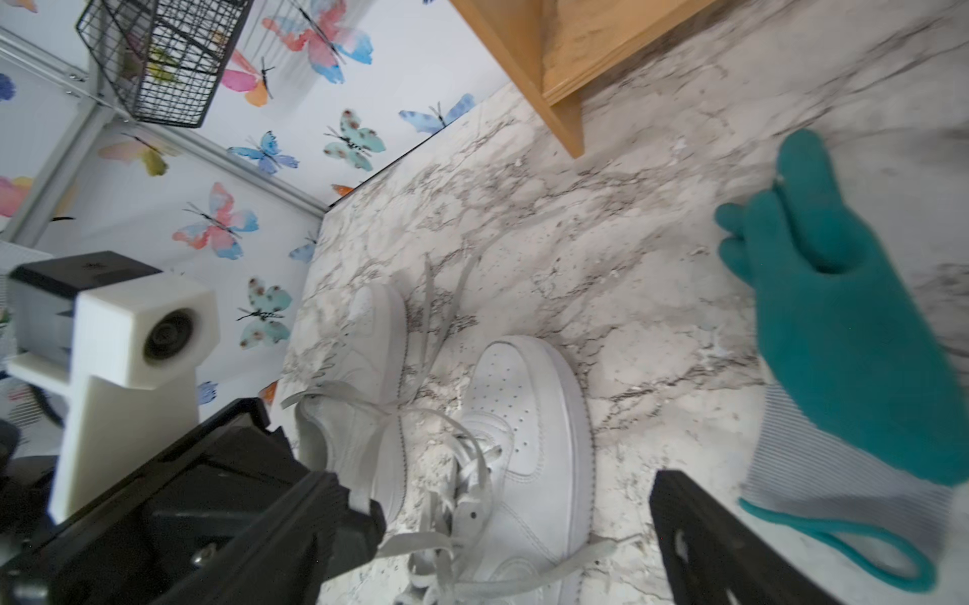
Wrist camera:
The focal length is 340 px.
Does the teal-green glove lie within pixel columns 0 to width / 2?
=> No
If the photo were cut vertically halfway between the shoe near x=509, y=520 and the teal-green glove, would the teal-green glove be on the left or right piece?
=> Right
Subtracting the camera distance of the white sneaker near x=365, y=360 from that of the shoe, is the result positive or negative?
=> Negative
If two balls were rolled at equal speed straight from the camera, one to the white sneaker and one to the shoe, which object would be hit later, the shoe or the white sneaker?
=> The white sneaker
